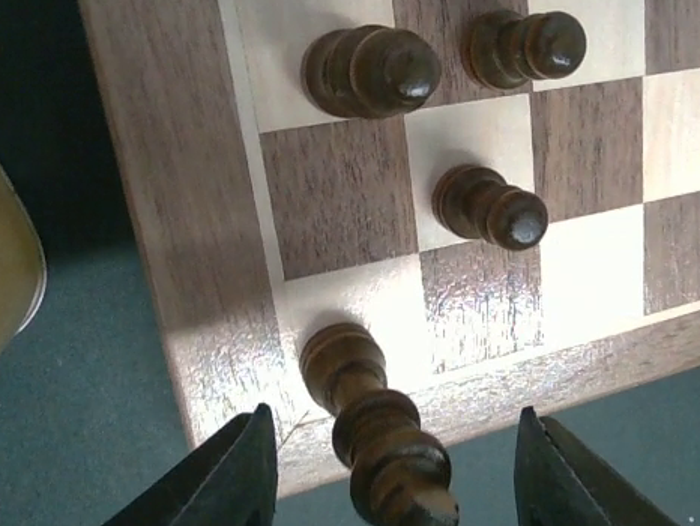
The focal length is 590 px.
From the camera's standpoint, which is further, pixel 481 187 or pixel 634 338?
pixel 634 338

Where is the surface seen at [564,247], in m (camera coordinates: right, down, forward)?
(0.051, -0.004, 0.138)

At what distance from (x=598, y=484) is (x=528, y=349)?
79mm

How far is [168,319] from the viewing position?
0.12 metres

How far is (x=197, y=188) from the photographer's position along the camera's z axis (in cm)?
11.4

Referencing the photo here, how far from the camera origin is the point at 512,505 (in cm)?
18.8

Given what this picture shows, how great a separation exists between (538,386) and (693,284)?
2.01 inches

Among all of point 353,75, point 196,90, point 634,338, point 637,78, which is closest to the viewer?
point 353,75

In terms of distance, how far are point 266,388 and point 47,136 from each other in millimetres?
70

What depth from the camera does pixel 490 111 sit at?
0.12 meters

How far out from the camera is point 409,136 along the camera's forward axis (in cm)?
12.1

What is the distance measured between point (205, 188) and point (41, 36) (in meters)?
0.05

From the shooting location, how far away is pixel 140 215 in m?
0.11

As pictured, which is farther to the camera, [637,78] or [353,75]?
[637,78]

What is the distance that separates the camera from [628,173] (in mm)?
137

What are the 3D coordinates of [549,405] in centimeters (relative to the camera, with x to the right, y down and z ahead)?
(5.1, 3.7, 15.0)

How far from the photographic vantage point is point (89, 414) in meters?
0.15

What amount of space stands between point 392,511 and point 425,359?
56mm

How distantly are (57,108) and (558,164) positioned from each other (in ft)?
0.36

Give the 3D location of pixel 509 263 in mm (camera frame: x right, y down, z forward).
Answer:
(37, 0, 135)

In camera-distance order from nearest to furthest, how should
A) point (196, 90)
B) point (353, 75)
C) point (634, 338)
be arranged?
point (353, 75) → point (196, 90) → point (634, 338)

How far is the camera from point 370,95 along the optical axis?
8.2cm
